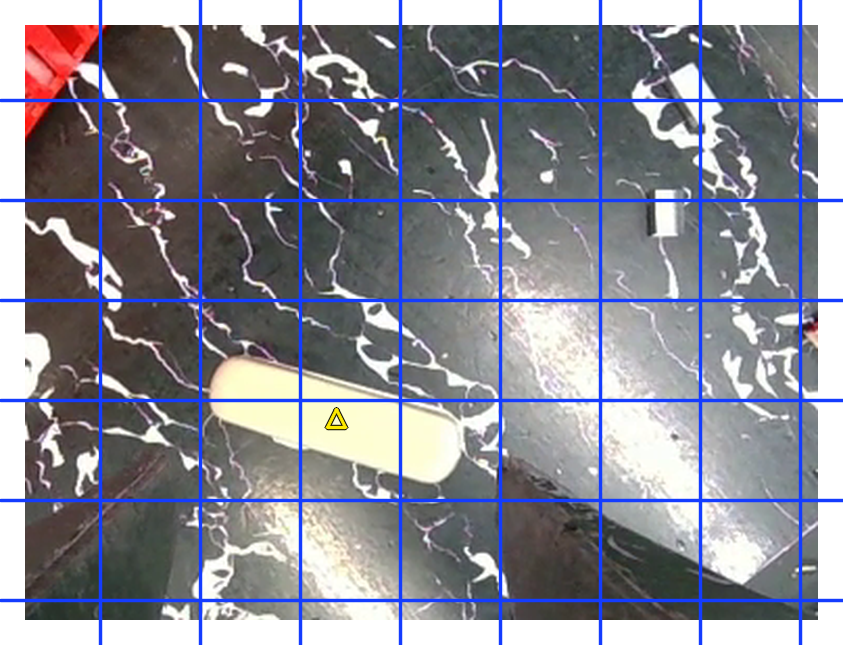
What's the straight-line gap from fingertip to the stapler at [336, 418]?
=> Something like 17.3 centimeters.
